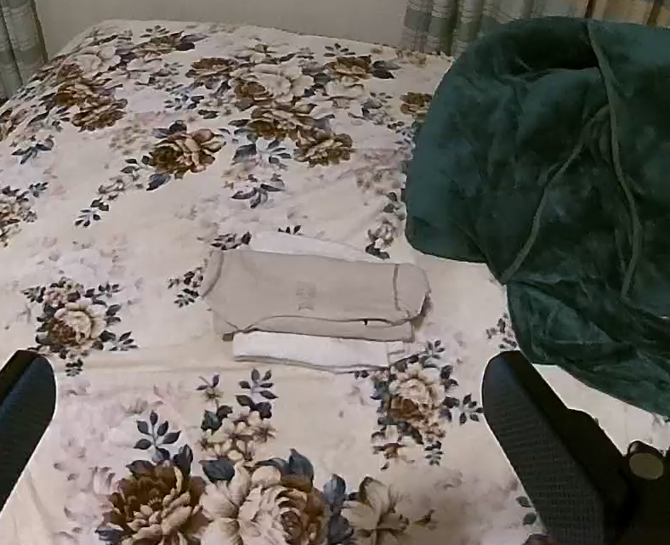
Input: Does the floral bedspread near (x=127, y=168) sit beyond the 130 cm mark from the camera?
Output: no
